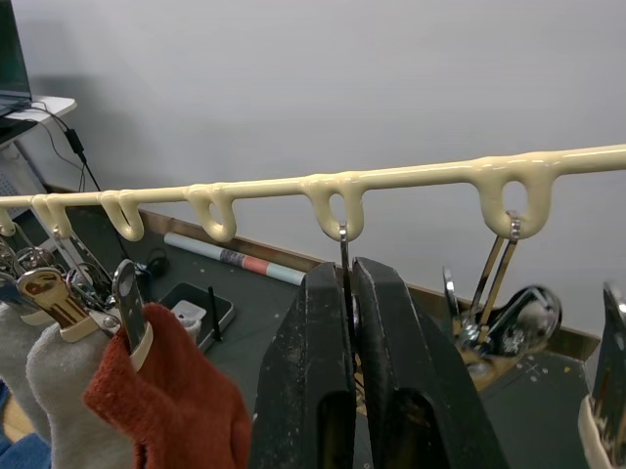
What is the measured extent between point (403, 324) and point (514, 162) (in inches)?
2.20

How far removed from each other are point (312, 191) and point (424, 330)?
0.056 m

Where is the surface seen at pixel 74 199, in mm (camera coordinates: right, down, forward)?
(-94, -12, 148)

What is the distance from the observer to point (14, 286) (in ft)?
0.450

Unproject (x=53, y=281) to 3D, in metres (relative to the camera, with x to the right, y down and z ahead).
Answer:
(-0.096, 0.019, 0.139)

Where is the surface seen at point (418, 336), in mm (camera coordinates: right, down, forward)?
(19, 19, 68)

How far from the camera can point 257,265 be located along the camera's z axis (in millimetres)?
1204

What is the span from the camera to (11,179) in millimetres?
962

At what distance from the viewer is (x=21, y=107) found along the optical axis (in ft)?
3.135

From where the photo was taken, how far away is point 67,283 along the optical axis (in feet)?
0.453

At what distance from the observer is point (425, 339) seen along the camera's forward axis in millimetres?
68

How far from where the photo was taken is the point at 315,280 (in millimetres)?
85

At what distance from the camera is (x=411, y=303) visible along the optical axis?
7.7cm

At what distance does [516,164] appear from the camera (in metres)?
0.097
